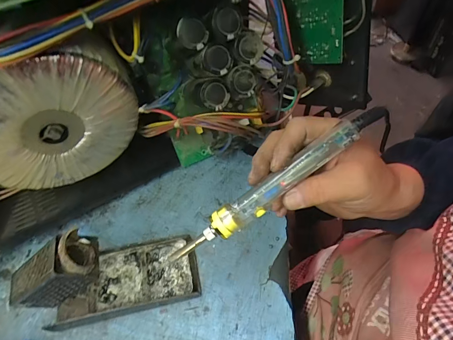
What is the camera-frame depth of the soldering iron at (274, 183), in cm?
28.1
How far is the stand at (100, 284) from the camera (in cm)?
31.0
